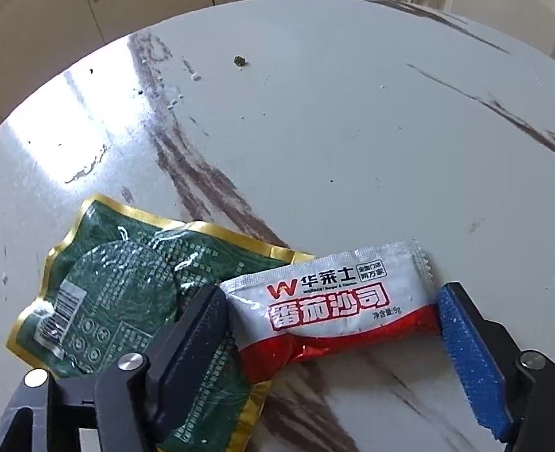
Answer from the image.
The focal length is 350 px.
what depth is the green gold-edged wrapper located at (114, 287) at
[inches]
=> The range from the camera to the green gold-edged wrapper located at (114, 287) is 5.3 inches.
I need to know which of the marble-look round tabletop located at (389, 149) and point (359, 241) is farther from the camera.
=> Seen from the camera, of the marble-look round tabletop located at (389, 149) and point (359, 241) the further one is the marble-look round tabletop located at (389, 149).
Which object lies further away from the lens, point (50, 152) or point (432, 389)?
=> Checking point (50, 152) against point (432, 389), the farther from the camera turns out to be point (50, 152).
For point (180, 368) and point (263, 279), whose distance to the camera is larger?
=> Comparing point (263, 279) and point (180, 368), the more distant object is point (263, 279).
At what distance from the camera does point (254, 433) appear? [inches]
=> Looking through the camera, point (254, 433) is about 4.3 inches away.
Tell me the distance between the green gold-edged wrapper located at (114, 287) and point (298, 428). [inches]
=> The segment joining the green gold-edged wrapper located at (114, 287) and point (298, 428) has a length of 3.5 inches.
